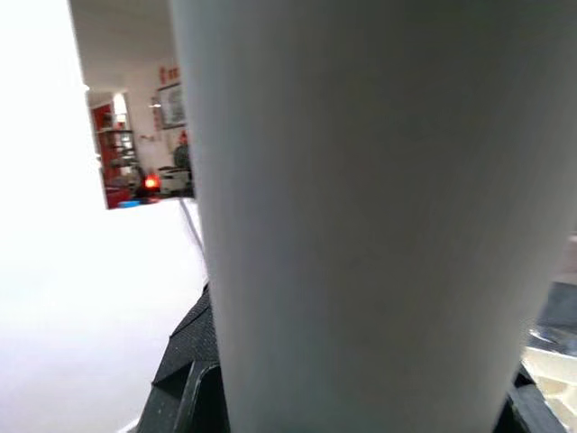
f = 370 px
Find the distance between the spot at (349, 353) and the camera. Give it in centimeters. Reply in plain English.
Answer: In camera coordinates, the spot at (349, 353) has a depth of 5.2 cm.
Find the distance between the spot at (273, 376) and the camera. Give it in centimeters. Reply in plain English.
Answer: In camera coordinates, the spot at (273, 376) has a depth of 5.6 cm.
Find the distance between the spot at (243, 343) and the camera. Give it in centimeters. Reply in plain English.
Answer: In camera coordinates, the spot at (243, 343) has a depth of 5.7 cm.
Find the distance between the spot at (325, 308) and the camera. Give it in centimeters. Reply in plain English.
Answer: In camera coordinates, the spot at (325, 308) has a depth of 5.0 cm.
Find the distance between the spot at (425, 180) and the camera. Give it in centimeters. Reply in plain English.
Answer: In camera coordinates, the spot at (425, 180) has a depth of 4.6 cm.
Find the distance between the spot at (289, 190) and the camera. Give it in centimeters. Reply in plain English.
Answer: In camera coordinates, the spot at (289, 190) has a depth of 4.8 cm.
